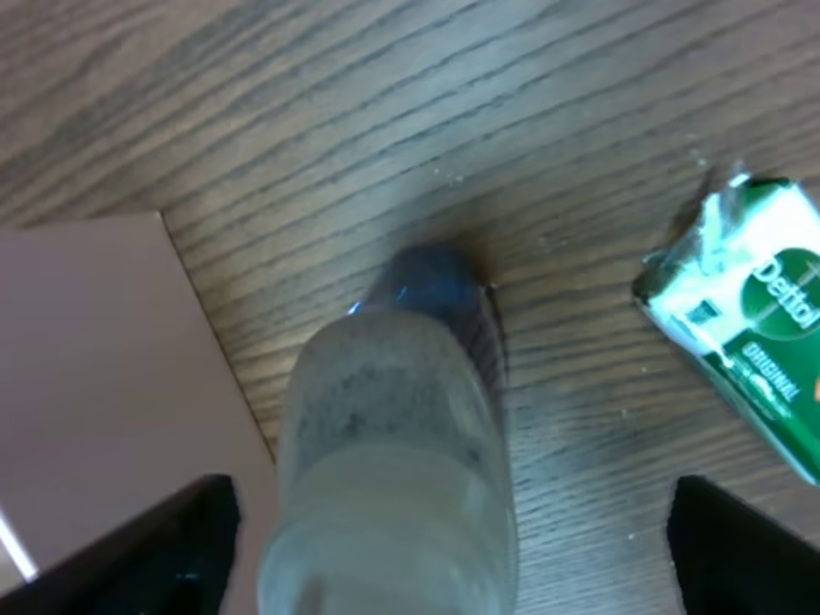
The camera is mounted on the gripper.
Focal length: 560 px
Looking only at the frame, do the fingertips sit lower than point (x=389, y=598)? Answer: no
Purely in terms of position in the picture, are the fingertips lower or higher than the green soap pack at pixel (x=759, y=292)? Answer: lower
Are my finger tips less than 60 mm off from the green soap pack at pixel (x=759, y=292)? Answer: no
